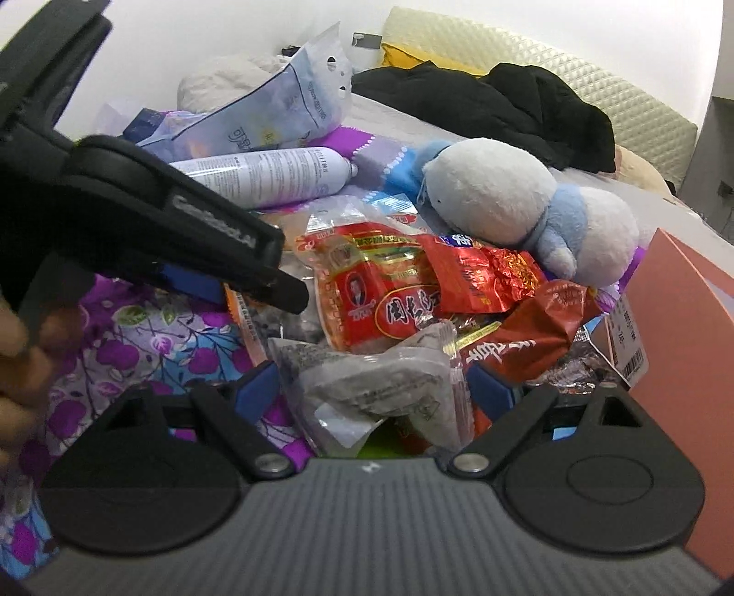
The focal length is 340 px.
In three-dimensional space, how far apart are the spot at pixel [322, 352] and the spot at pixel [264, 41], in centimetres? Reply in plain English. It's about 177.2 centimeters.
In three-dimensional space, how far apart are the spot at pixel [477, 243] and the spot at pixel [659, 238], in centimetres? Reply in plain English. It's about 15.9 centimeters.
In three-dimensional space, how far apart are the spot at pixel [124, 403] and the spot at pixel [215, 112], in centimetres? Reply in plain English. It's about 28.6 centimeters.
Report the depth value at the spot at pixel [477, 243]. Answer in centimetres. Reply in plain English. About 29.0 centimeters.
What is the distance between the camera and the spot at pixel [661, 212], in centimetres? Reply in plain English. It's about 52.9 centimeters away.
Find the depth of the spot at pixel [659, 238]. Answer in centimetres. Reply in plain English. The camera is 17.6 centimeters from the spot at pixel [659, 238].
